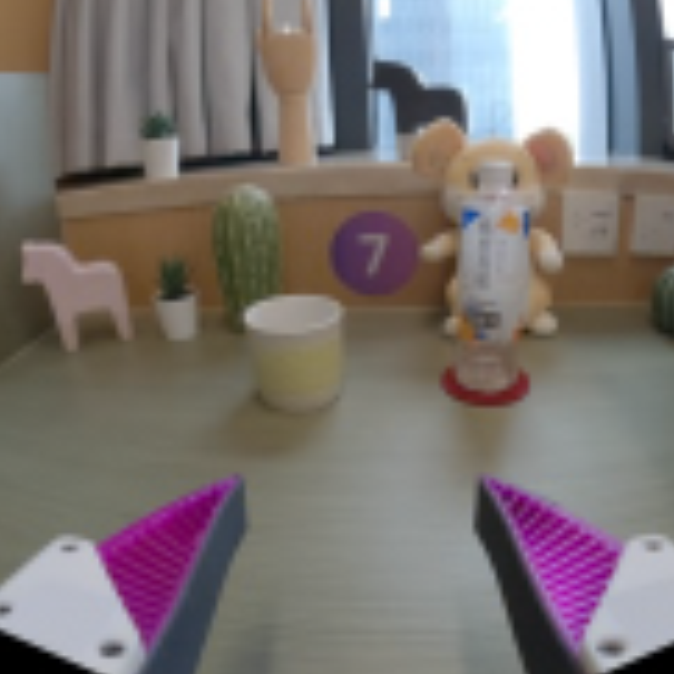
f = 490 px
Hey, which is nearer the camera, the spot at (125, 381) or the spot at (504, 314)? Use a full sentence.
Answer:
In this photo, of the spot at (125, 381) and the spot at (504, 314), the one closer to the camera is the spot at (504, 314).
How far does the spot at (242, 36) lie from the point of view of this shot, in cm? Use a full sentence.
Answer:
Along the camera's viewing axis, the spot at (242, 36) is 79.7 centimeters out.
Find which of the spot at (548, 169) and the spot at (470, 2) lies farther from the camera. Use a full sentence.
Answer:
In terms of distance to the camera, between the spot at (548, 169) and the spot at (470, 2) the larger belongs to the spot at (470, 2).
